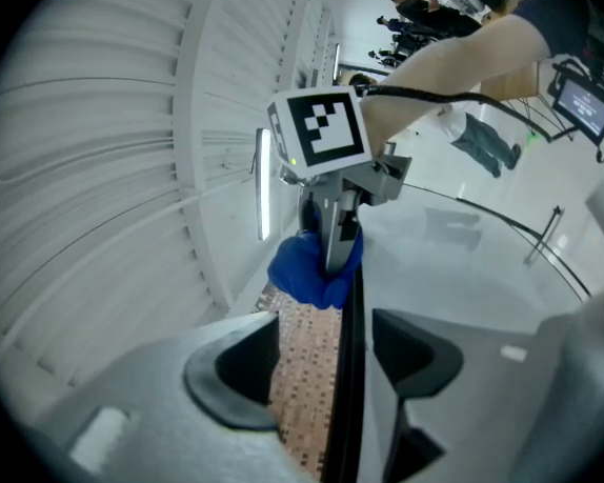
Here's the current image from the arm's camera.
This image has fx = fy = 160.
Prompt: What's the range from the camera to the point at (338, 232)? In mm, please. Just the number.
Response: 138

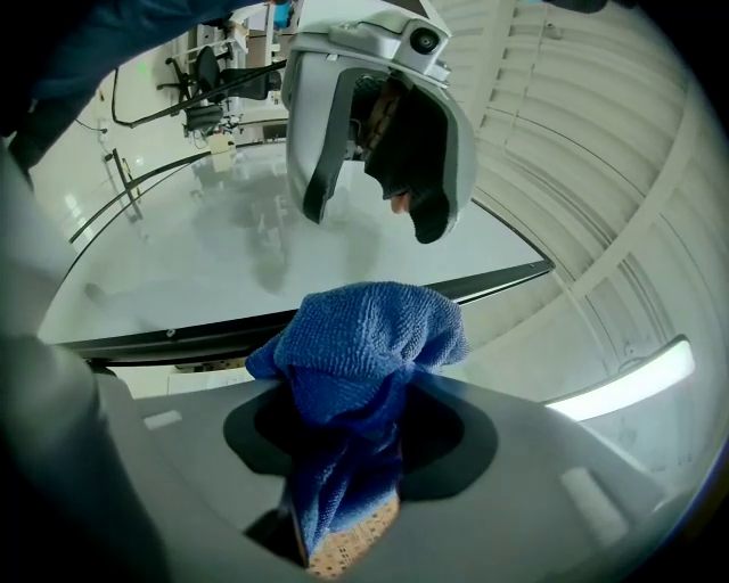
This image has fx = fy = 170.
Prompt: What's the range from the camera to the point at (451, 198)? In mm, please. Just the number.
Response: 79

